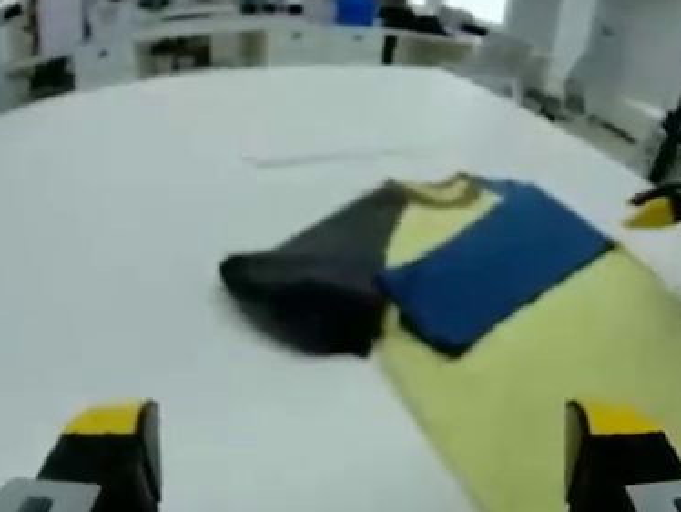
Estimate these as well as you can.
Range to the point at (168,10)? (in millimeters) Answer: 4354 millimeters, roughly.
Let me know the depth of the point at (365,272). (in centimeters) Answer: I'd estimate 31.0 centimeters.
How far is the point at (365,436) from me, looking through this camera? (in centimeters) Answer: It's about 21.5 centimeters away.
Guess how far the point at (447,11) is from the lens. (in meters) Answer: 3.562 meters or so.
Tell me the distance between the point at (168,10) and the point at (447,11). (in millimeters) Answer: Estimated: 3857 millimeters.
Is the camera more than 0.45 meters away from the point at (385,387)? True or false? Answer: False.
